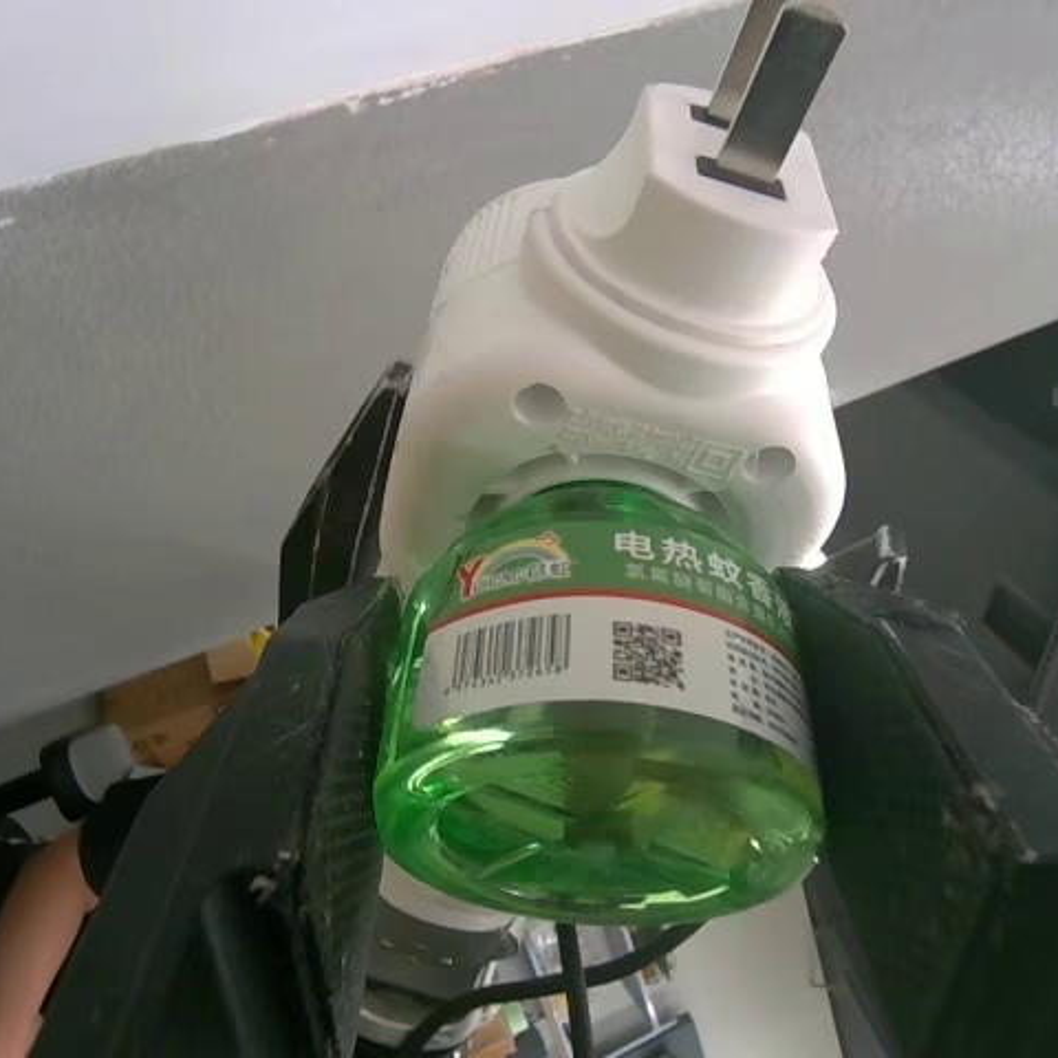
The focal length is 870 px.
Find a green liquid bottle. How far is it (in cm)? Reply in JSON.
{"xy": [598, 743], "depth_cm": 6.9}
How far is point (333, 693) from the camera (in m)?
0.070
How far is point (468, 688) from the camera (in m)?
0.073
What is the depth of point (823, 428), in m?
0.092
